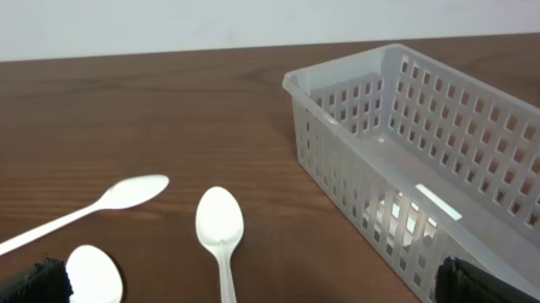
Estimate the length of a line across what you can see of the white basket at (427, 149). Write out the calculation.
Actual size ≈ 15.3 cm
Edge pixels: (418, 296), (511, 97)
Size in pixels = √((511 - 418)² + (296 - 97)²) = 220 px
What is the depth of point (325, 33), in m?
0.589
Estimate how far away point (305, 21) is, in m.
0.578
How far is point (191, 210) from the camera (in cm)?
33.7
